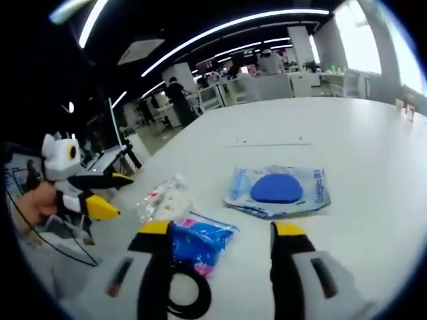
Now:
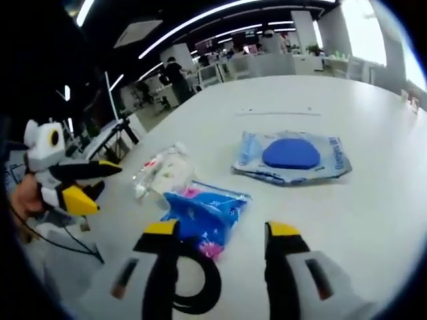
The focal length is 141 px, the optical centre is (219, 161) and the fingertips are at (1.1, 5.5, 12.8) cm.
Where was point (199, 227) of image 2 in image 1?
[194, 251]
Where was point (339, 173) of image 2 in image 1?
[318, 207]
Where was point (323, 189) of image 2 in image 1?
[303, 221]
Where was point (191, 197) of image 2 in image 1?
[188, 227]
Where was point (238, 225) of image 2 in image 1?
[225, 253]
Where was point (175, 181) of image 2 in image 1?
[175, 213]
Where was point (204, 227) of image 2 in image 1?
[198, 252]
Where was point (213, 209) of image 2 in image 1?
[206, 238]
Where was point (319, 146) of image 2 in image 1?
[303, 180]
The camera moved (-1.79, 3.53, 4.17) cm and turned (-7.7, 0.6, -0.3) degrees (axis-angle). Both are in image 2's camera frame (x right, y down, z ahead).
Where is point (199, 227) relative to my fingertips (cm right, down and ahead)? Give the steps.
Match in image 1: (194, 251)
Lens distortion: too large to triangulate
Estimated depth ≈ 19.5 cm
Right of the camera ≈ -3.0 cm
Down from the camera ≈ 9.9 cm
Offset = (right, down, depth) − fingertips = (-3.0, 9.9, 19.5) − (1.1, 5.5, 12.8) = (-4.1, 4.4, 6.7) cm
Would closing now pinch that exact spot? no
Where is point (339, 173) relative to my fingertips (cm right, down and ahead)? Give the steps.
Match in image 1: (318, 207)
Lens distortion: too large to triangulate
Estimated depth ≈ 16.2 cm
Right of the camera ≈ 19.1 cm
Down from the camera ≈ 1.9 cm
Offset = (right, down, depth) − fingertips = (19.1, 1.9, 16.2) − (1.1, 5.5, 12.8) = (18.0, -3.6, 3.4) cm
Would closing now pinch that exact spot? no
